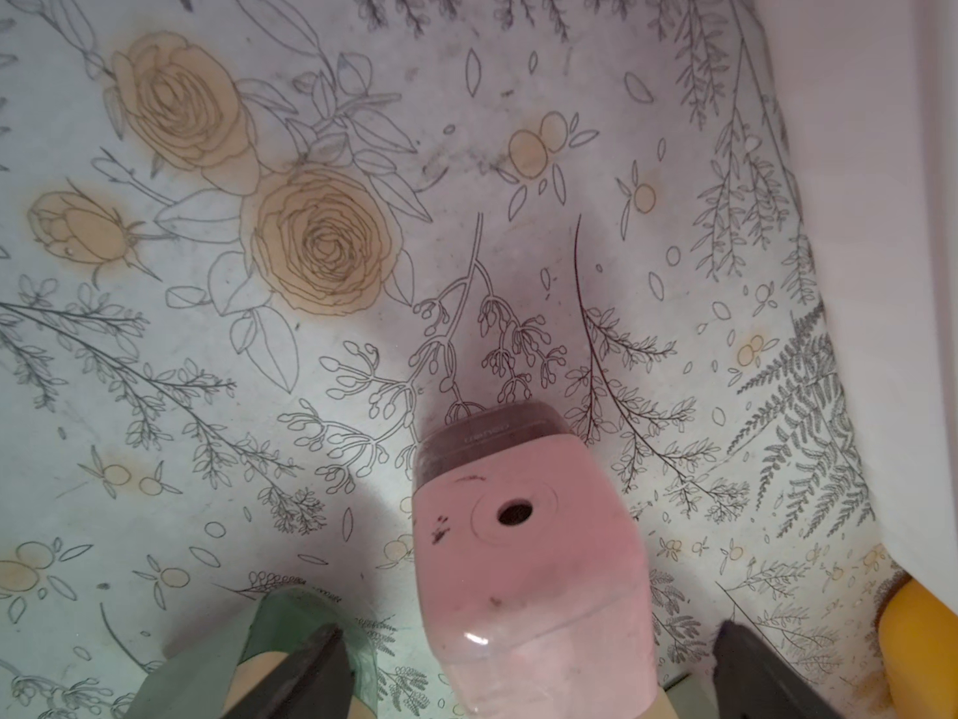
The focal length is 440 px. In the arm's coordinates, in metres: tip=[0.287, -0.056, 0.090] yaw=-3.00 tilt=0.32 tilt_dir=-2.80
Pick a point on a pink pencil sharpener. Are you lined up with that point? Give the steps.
Pink pencil sharpener: at (529, 549)
Going straight down, the gripper lands at: (532, 620)
Offset right in the image ~ 0.003 m
Offset up in the image ~ 0.011 m
Image right, in the arm's axes = (cos(yaw), sin(yaw)) = (cos(-3.00), sin(-3.00)) = (-0.990, -0.141)
Image up, in the arm's axes = (-sin(yaw), cos(yaw)) = (0.141, -0.990)
Move = offset right * image right + offset up * image up = 0.003 * (-0.990, -0.141) + 0.011 * (0.141, -0.990) = (-0.001, -0.011) m
New position = tip + move = (0.287, -0.056) + (-0.001, -0.011) = (0.286, -0.067) m
Length of the move = sqrt((-0.001)**2 + (-0.011)**2) = 0.011 m
Lined up (within 0.02 m)? 0.011 < 0.02, so yes
